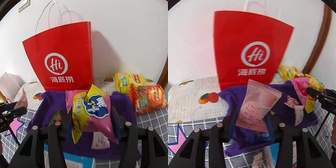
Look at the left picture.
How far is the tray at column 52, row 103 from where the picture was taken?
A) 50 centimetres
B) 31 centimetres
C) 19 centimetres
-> B
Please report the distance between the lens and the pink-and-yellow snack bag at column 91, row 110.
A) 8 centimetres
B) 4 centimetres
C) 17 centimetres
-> A
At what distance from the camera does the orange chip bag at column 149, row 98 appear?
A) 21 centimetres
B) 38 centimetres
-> A
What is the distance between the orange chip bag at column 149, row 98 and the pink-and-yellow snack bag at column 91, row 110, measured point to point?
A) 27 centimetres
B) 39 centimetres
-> A
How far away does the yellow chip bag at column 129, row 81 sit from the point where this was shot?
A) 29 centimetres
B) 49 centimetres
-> A
